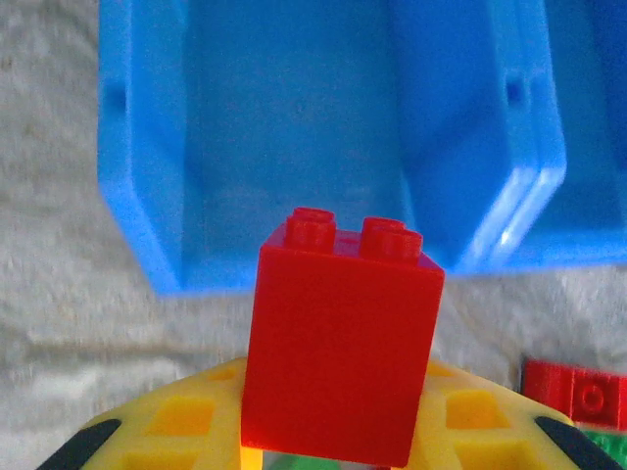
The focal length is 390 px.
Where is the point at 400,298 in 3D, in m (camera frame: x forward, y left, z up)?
(0.064, -0.014, -0.010)

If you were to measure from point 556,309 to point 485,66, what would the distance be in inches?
7.02

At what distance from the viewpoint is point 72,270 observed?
22.4 centimetres

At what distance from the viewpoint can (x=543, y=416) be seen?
0.062m

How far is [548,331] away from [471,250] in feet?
0.407

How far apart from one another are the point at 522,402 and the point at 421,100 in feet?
0.599

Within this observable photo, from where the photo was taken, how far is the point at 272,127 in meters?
0.242

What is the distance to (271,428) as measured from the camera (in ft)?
0.224

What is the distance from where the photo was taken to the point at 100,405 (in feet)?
0.709

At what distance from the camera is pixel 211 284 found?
17.6cm

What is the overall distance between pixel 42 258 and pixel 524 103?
259 millimetres

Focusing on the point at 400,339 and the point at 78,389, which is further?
the point at 78,389

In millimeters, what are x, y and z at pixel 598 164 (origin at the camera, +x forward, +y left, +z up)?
(262, -193, 49)

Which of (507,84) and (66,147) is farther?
(66,147)

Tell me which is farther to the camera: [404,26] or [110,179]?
[404,26]

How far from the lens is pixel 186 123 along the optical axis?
8.38 inches

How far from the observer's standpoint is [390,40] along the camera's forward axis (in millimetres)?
257

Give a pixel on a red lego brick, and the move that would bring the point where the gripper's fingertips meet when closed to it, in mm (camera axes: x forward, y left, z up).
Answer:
[338, 338], offset (-28, -2, 18)
